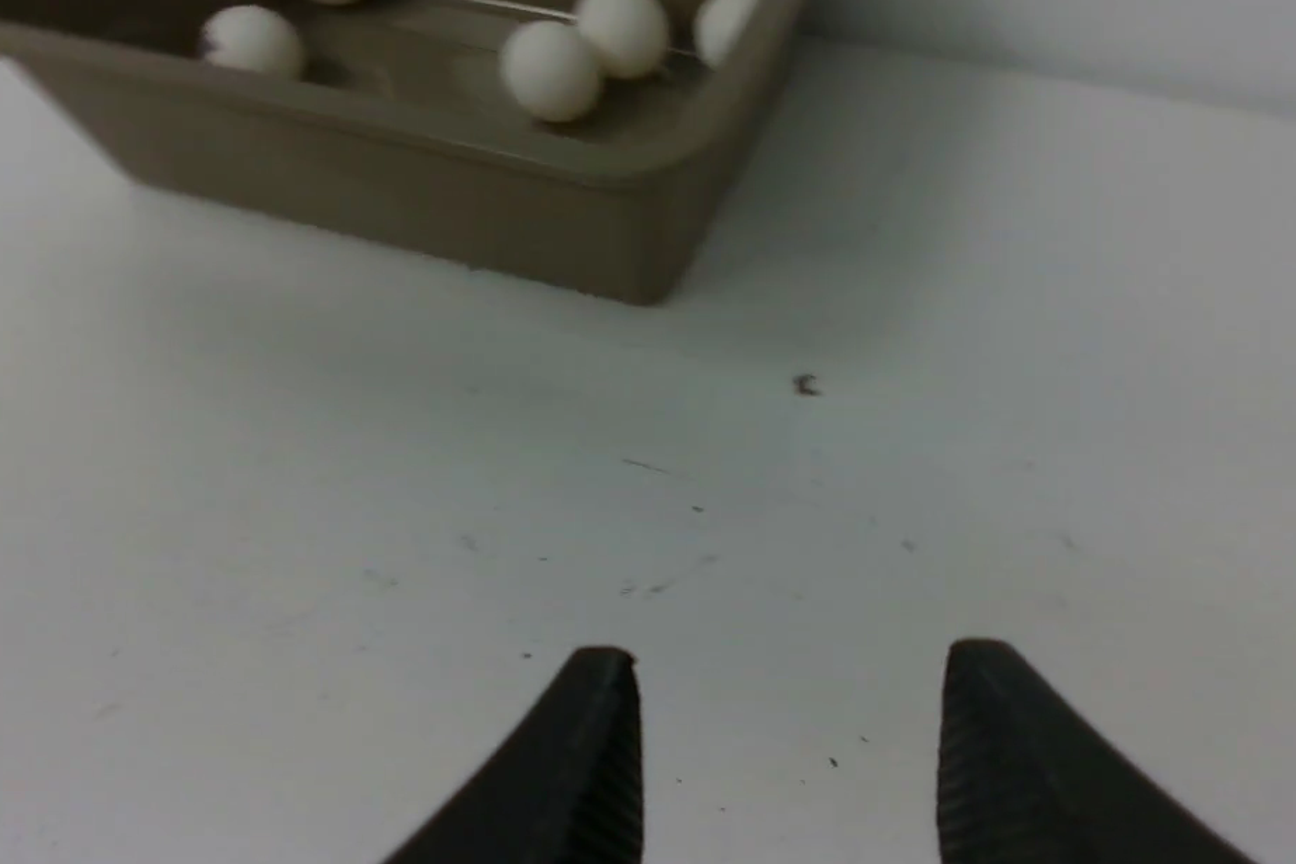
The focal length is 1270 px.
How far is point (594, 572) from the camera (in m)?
0.394
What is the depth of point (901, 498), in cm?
41.1
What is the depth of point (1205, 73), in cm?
53.6
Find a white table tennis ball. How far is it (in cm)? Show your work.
Pixel: (624, 24)
Edge pixels: (592, 49), (658, 4)
Span in pixels = sqrt((658 - 592)**2 + (49 - 4)**2) = 80 px
Actual span ~ 3.4 cm
Distance = focal length * actual span / span in pixels = 1270 * 3.4 / 80 = 54.0 cm
